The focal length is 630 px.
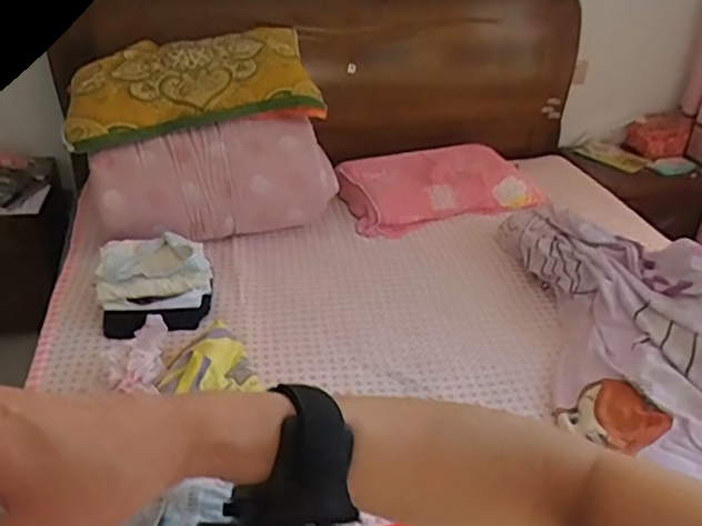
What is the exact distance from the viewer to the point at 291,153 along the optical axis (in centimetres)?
183.1

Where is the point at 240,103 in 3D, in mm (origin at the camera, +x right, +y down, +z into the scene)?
(-319, -460, 1831)

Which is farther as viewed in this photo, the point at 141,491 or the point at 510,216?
the point at 510,216

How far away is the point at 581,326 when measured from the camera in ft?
4.759

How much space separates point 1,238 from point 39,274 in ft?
0.531

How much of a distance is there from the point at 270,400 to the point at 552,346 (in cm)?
128.5

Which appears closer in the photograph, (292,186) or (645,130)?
(292,186)

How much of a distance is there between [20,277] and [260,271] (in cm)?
81.2

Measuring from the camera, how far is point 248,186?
181.4 centimetres

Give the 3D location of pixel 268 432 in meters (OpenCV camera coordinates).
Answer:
(-0.035, 0.072, 0.270)

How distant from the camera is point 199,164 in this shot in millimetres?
1743

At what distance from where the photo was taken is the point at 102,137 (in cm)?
168.9

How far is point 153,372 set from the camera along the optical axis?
50.15 inches

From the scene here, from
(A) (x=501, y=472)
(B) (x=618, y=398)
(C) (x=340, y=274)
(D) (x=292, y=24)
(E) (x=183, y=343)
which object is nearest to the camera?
(A) (x=501, y=472)

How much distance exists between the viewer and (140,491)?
0.244 m

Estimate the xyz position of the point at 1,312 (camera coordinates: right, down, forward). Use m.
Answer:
(-1.112, 0.157, 2.021)

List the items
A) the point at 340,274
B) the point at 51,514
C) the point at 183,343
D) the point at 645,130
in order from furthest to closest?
the point at 645,130
the point at 340,274
the point at 183,343
the point at 51,514

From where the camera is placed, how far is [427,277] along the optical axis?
1.745 m

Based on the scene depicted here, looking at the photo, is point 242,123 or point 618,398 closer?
point 618,398

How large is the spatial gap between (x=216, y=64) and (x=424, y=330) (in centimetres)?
95.4

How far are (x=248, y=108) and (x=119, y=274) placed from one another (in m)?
0.658

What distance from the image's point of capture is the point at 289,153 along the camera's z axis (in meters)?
1.828

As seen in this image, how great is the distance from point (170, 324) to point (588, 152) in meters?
1.856
